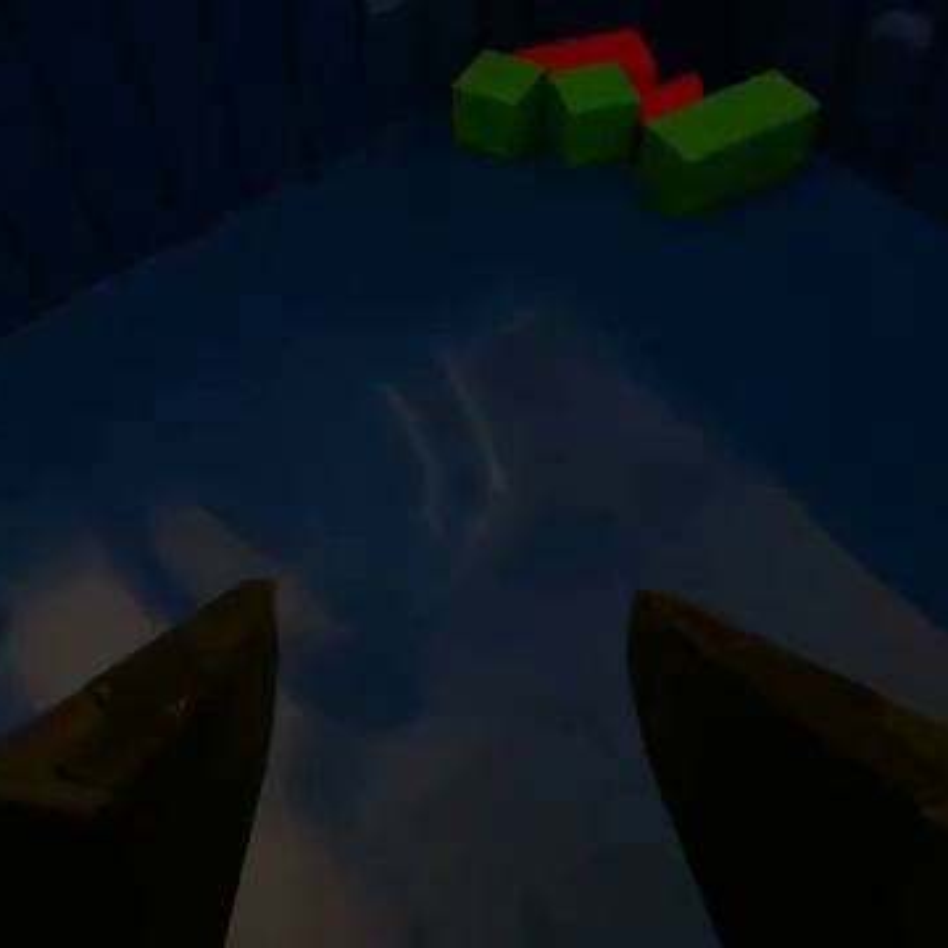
* **the red block at (678, 93) side-to-side offset from the gripper axis:** right 4.7 inches
* **hand move to the green block at (725, 146):** right 4.9 inches, up 2.4 inches, forward 9.9 inches
* **Gripper-view vertical move to the red block at (678, 93):** up
* **gripper tip distance to the greenish rectangular block at (596, 104):** 11.9 inches
* **forward reach from the gripper tips to the red block at (678, 93):** 11.7 inches
